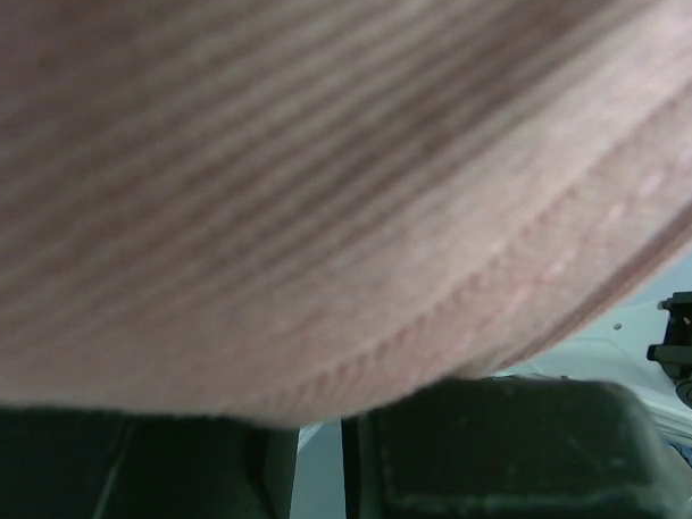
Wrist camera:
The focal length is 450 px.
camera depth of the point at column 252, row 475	2.7 inches
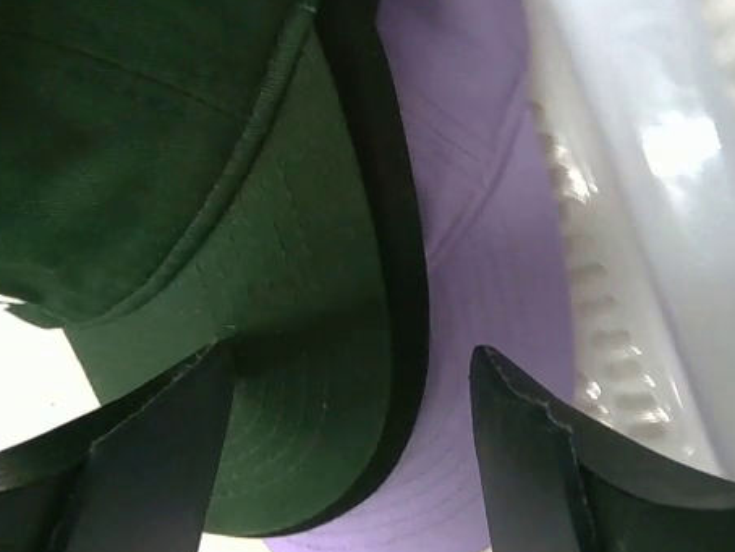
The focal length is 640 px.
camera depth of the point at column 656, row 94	6.1 inches
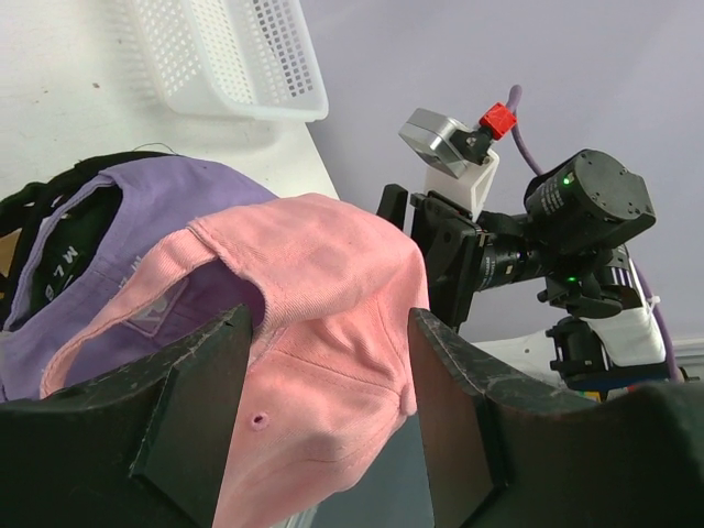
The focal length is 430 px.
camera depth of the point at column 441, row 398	3.8 inches
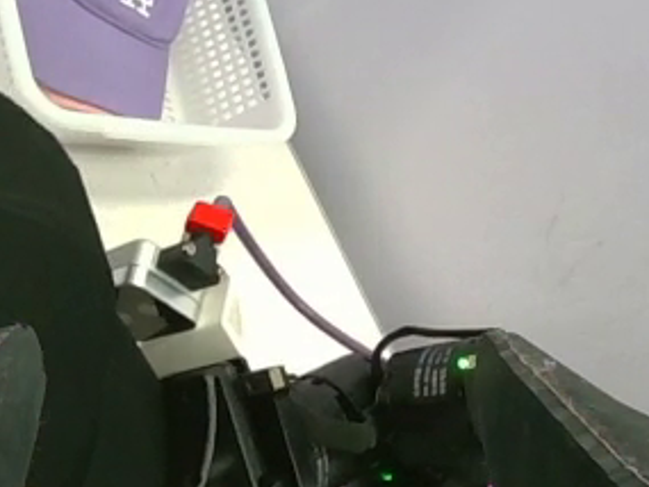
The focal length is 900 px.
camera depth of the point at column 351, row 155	37.3 inches
